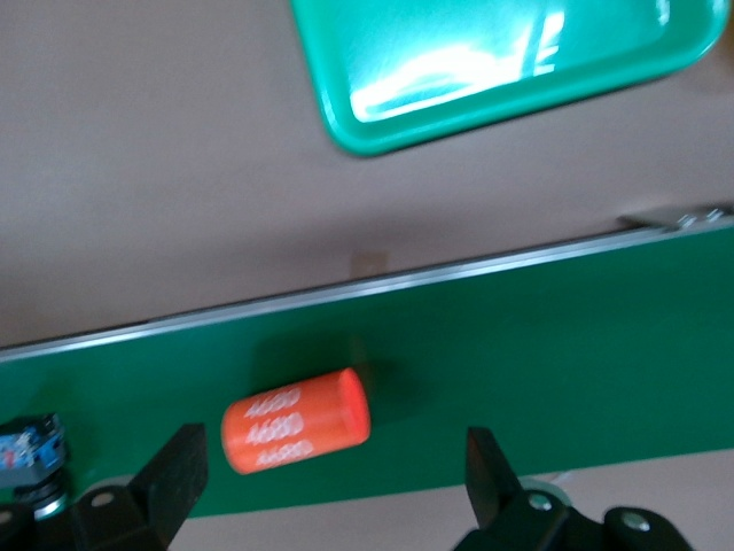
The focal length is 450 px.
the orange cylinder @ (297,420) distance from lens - 0.253 m
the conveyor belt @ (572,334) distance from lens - 0.270 m
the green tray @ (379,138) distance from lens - 0.296 m
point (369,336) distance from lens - 0.280 m
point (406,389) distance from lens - 0.288 m
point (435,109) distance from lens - 0.303 m
